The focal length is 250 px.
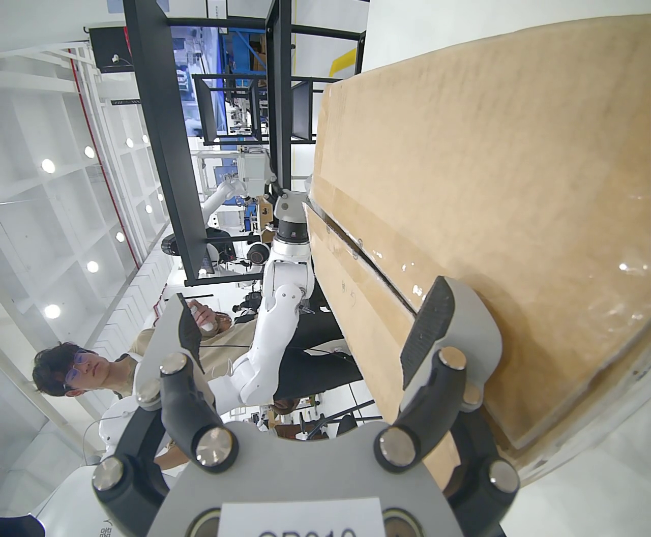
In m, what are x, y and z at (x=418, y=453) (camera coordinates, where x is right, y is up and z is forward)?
(0.022, -0.044, 0.054)

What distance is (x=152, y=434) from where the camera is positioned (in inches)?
2.61

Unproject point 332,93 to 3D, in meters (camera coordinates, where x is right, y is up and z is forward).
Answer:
(0.010, 0.154, 0.223)

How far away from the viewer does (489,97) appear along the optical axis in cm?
7.7

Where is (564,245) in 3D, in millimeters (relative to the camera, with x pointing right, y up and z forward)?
(63, 4, 60)

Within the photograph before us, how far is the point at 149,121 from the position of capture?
0.590m

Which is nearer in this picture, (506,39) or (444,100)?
(506,39)

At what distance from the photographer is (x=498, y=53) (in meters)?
0.072

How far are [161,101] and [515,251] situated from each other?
34.10 inches

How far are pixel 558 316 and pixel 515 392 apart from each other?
29 mm

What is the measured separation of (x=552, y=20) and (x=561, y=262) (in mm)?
255

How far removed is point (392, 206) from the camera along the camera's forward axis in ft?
0.456

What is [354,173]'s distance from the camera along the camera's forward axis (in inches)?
7.20

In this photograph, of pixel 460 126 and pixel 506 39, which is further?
pixel 460 126

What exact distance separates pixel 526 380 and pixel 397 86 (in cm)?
14.2

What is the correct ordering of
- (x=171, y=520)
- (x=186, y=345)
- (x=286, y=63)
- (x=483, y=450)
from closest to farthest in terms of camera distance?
(x=171, y=520), (x=483, y=450), (x=186, y=345), (x=286, y=63)

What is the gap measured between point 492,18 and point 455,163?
268mm

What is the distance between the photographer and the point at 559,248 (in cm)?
6.1

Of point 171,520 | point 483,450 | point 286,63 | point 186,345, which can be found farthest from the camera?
point 286,63

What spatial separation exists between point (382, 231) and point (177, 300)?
115 millimetres

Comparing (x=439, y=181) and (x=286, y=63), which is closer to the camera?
(x=439, y=181)

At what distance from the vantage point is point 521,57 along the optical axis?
6.5 centimetres

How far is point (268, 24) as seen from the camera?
74.9 cm
